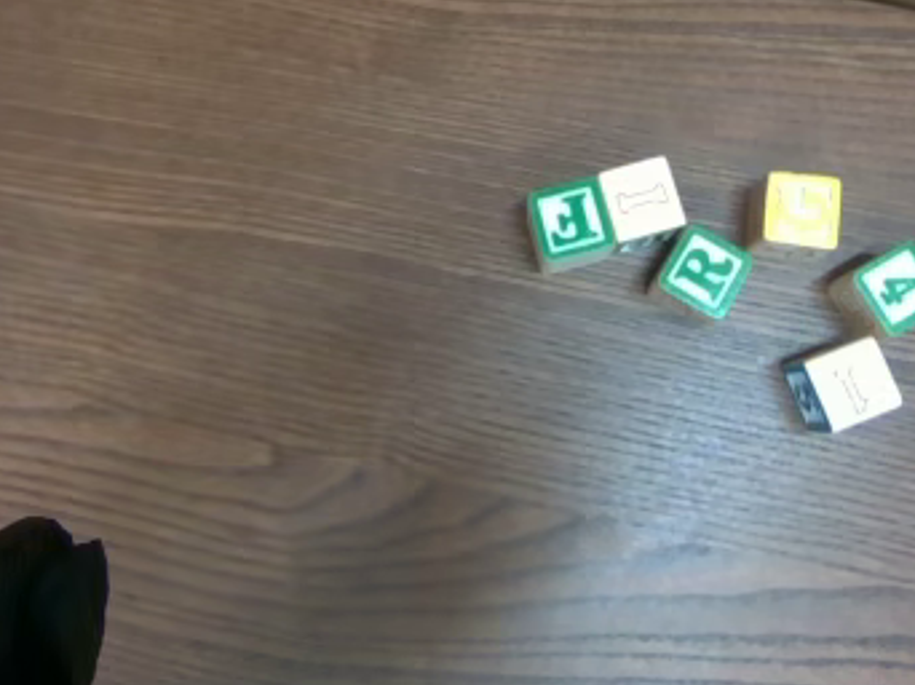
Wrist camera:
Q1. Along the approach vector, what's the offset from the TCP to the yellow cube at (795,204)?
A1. 260 mm

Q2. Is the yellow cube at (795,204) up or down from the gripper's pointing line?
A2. down

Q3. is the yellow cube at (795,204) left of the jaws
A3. no

